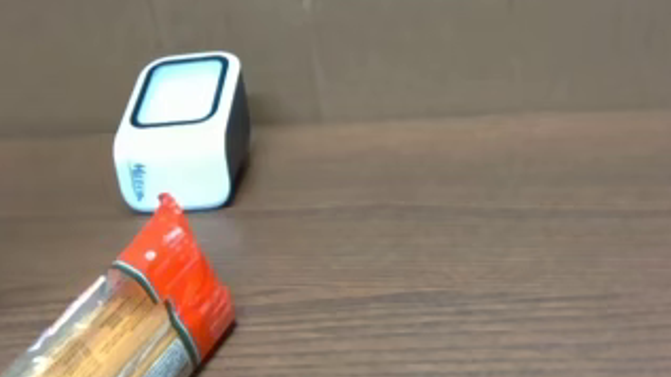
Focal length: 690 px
How far is point (125, 325) from where the picture was taken? I need it in m.
Answer:
0.326 metres
Answer this for the image: point (473, 18) closer to the camera than point (113, 361)?
Answer:
no
Quick check: how far is point (379, 310) from point (113, 361)? I need it in m.
Answer:
0.155 metres
